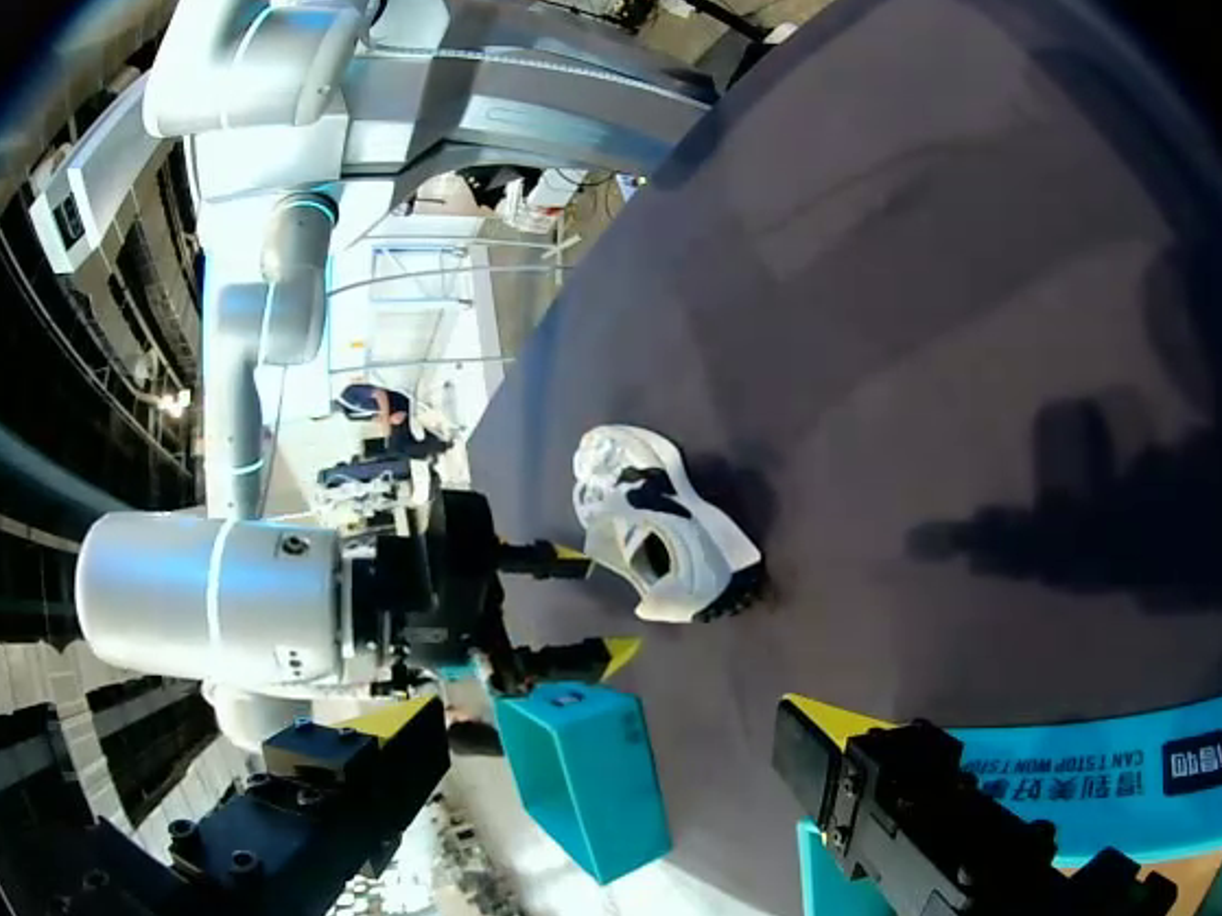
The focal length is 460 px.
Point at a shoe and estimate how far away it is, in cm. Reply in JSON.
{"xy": [691, 567], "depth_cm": 40.3}
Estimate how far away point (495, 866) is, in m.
6.699
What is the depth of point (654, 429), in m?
0.536
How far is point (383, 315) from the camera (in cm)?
332.8
